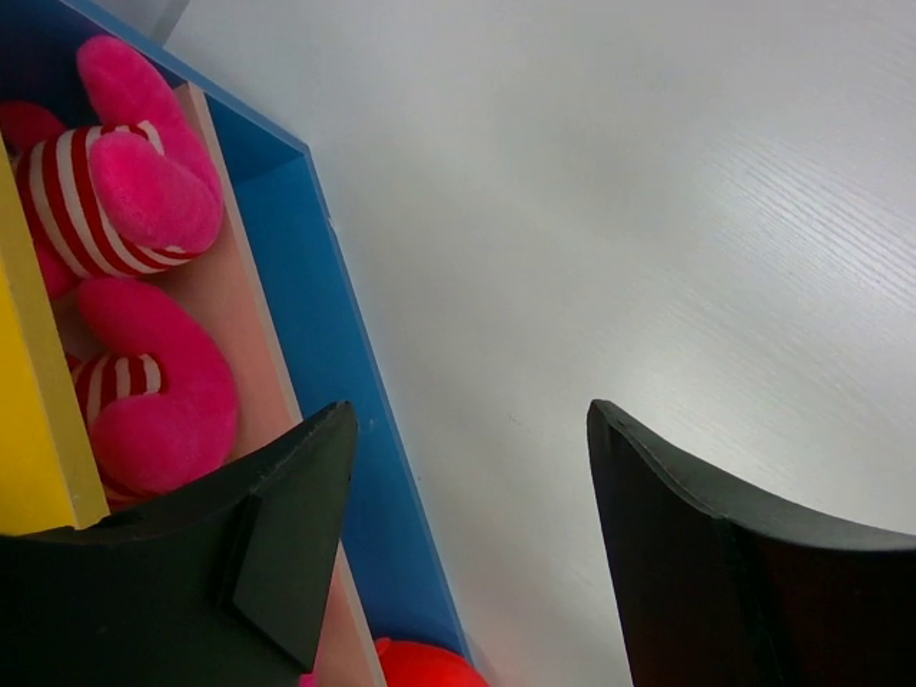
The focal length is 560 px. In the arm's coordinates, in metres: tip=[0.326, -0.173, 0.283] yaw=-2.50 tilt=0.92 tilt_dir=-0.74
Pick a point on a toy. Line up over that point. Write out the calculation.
Toy: at (122, 193)
Going straight down, the gripper lands at: (559, 382)
Offset right in the picture ≈ -0.143 m
Offset up in the picture ≈ 0.079 m
Picture right, in the arm's axes = (cos(yaw), sin(yaw)) = (cos(-2.50), sin(-2.50)) = (-0.801, -0.598)
Picture up, in the arm's axes = (-sin(yaw), cos(yaw)) = (0.598, -0.801)
Move = offset right × picture right + offset up × picture up = -0.143 × (-0.801, -0.598) + 0.079 × (0.598, -0.801) = (0.162, 0.022) m
New position = tip + move = (0.326, -0.173) + (0.162, 0.022) = (0.488, -0.151) m
Distance to move = √(0.162² + 0.022²) = 0.163 m
Lined up to begin with (within 0.02 m)? 0.163 ≥ 0.02, so no
